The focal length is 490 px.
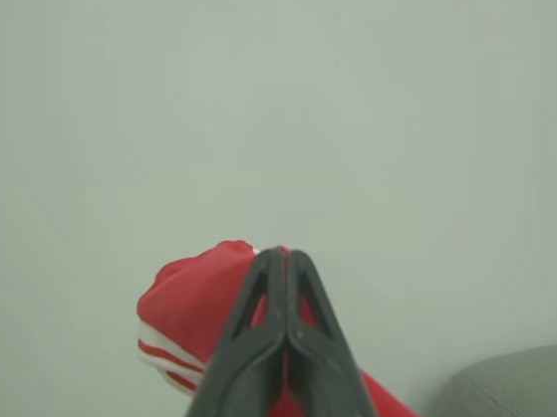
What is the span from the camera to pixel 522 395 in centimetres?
62.8

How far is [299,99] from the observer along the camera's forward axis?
0.61 m

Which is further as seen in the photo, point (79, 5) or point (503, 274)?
point (503, 274)

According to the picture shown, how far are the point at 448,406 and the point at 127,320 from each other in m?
0.47

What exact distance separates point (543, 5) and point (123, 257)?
65.9cm

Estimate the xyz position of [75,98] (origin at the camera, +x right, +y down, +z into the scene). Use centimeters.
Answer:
(-22.2, -12.2, 54.1)

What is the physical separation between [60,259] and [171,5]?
0.32 meters

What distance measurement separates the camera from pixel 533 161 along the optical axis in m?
0.73

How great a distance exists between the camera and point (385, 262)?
694 millimetres

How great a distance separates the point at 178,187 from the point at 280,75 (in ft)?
0.60

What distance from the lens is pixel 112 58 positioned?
54.3cm

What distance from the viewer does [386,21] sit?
0.62 metres

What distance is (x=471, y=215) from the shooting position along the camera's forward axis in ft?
2.36

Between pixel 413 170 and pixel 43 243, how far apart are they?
0.48 meters

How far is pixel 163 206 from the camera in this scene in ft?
1.94

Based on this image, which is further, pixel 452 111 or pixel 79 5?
pixel 452 111

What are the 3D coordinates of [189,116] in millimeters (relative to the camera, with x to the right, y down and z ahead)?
(-103, -108, 580)

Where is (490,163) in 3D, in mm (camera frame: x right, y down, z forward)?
(311, -65, 710)

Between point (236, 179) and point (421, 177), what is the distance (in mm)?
263

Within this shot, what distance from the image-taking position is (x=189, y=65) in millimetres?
567
